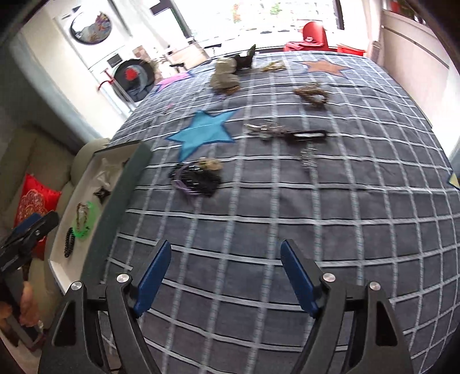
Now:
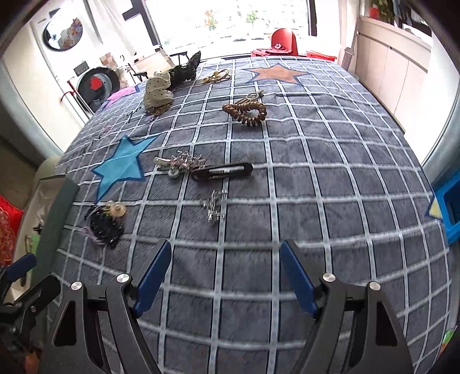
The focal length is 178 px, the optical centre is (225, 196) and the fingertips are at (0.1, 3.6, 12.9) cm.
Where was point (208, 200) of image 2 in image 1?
[300, 155]
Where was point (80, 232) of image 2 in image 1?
[162, 190]
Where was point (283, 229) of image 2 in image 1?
[355, 176]
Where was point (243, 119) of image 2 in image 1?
[311, 101]
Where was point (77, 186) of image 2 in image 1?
[150, 152]
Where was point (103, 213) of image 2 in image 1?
[196, 168]
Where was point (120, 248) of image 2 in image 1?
[219, 196]
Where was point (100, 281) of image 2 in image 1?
[194, 228]
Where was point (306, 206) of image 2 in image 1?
[367, 163]
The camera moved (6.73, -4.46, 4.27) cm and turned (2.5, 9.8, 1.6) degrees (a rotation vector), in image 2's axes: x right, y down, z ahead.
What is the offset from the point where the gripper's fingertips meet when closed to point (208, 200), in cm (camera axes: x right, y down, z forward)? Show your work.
In image 1: (300, 155)
Lens distortion: too large to triangulate
Depth: about 16.2 cm
Right of the camera = (x - centre x) * depth / focal length = (208 - 225) * 16.2 / 178 = -1.5 cm
Down from the camera = (y - centre y) * depth / focal length = (200 - 196) * 16.2 / 178 = 0.4 cm
From the fingertips = (right, down, depth) - fingertips = (-1.5, 0.4, 16.2) - (0.1, 3.6, 12.9) = (-1.6, -3.2, 3.3) cm
Between the fingers? no
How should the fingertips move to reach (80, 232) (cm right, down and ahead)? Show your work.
In image 1: (162, 190)
Lens distortion: too large to triangulate
Depth: about 17.4 cm
Right of the camera: about -19.1 cm
Down from the camera: about 4.8 cm
From the fingertips = (right, down, depth) - fingertips = (-19.1, 4.8, 17.4) - (0.1, 3.6, 12.9) = (-19.2, 1.2, 4.5) cm
Between the fingers? no
